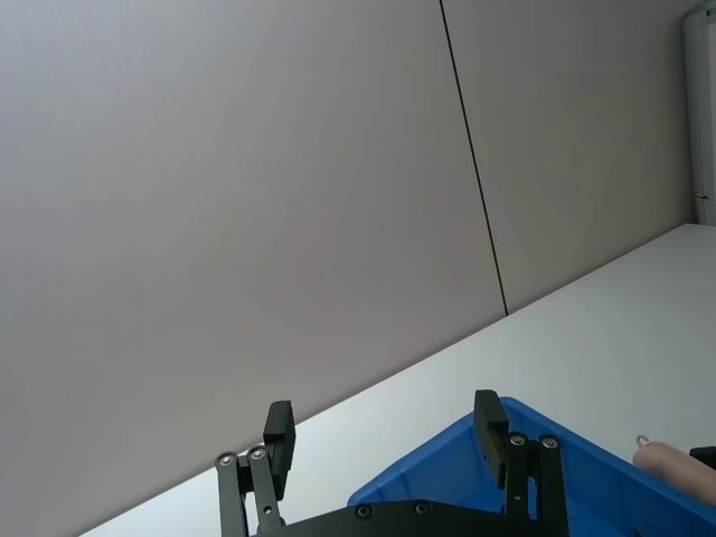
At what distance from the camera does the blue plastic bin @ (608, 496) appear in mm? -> 321
